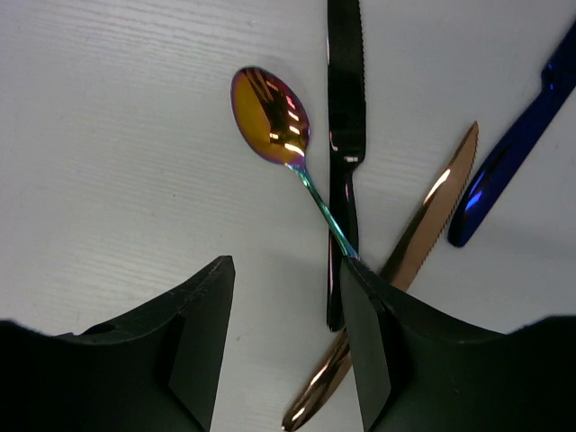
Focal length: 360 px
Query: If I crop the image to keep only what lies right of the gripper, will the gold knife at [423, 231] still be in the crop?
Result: yes
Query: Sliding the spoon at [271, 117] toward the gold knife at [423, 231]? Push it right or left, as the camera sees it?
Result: right
